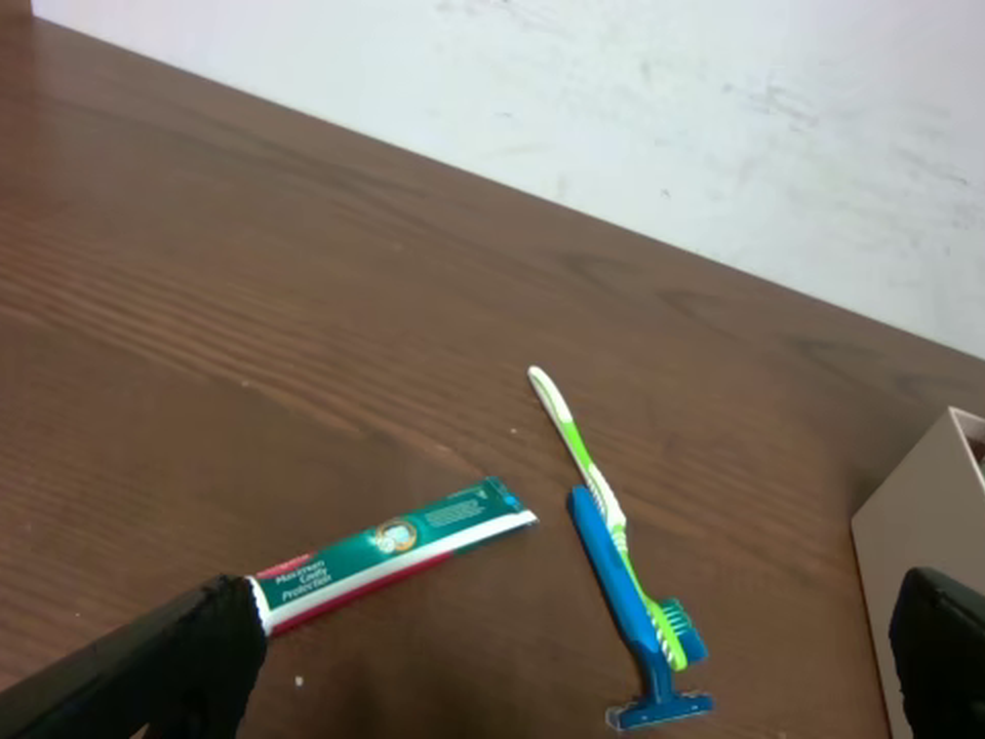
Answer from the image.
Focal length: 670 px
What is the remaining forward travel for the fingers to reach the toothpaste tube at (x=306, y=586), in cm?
10.4 cm.

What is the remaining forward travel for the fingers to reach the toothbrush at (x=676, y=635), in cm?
12.7 cm.

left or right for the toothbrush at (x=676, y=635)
Right.

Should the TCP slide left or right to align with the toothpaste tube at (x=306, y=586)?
Left.

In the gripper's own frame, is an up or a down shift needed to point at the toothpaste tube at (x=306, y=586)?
Down.

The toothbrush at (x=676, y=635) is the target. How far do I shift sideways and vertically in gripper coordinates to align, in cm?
Right by 4.7 cm and down by 14.5 cm.

